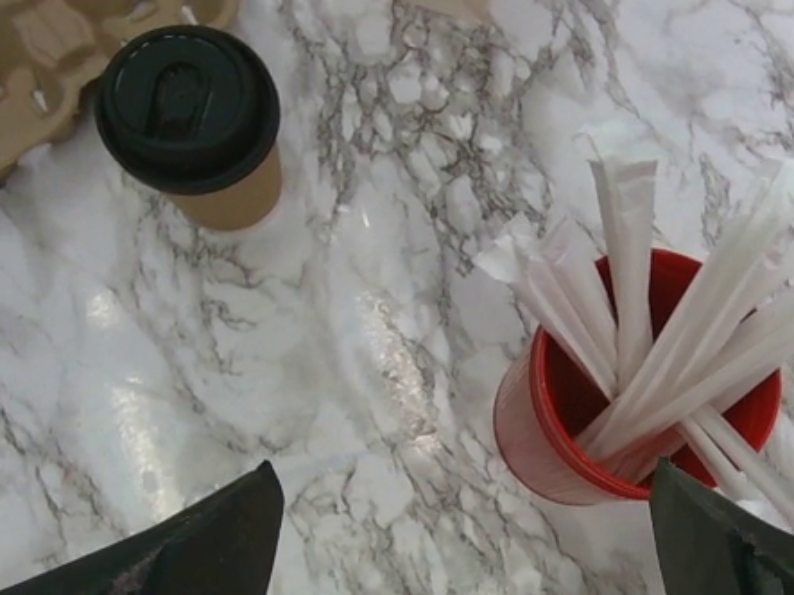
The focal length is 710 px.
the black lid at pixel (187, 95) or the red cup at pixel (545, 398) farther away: the black lid
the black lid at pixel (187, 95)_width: 8.6 centimeters
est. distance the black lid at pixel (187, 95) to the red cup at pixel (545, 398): 23.4 centimeters
